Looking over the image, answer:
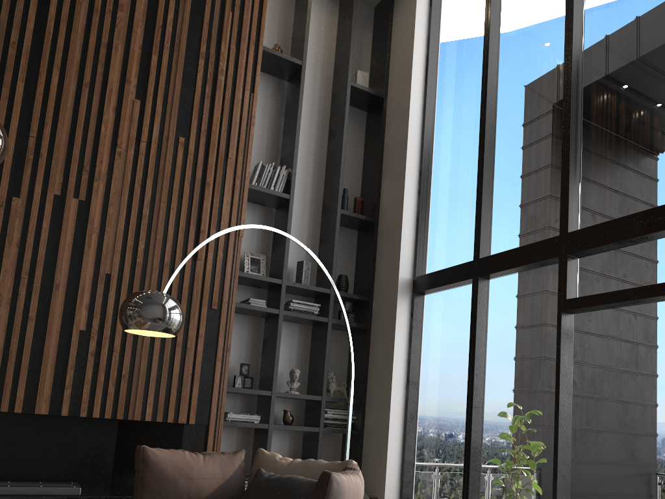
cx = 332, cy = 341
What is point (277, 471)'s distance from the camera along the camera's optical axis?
367 centimetres

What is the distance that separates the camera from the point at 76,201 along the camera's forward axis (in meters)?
4.27

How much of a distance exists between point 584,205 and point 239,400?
329 cm

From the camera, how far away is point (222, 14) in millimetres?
4971

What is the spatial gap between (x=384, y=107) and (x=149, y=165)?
266 centimetres

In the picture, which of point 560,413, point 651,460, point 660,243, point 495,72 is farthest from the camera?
point 651,460

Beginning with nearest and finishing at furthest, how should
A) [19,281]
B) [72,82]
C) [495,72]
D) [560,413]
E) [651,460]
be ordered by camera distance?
1. [560,413]
2. [19,281]
3. [72,82]
4. [495,72]
5. [651,460]

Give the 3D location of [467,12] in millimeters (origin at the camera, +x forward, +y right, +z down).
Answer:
(5390, 1278, -3122)

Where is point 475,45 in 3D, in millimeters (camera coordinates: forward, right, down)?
(5211, 1313, -2721)

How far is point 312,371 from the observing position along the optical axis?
5.56m

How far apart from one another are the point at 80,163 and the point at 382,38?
3.62m

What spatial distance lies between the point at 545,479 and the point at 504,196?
2248 millimetres

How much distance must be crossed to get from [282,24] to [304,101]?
2.63ft

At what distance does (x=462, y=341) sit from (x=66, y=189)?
335cm

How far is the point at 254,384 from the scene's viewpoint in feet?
17.6

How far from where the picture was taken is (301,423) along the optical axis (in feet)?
18.3

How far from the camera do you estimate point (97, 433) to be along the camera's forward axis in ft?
15.2

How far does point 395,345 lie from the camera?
5248 mm

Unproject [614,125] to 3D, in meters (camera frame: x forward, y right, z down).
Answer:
(3.80, 1.88, -1.45)

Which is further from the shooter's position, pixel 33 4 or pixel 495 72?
pixel 495 72

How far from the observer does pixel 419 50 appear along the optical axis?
5.67m

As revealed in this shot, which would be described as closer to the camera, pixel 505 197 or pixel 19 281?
pixel 19 281
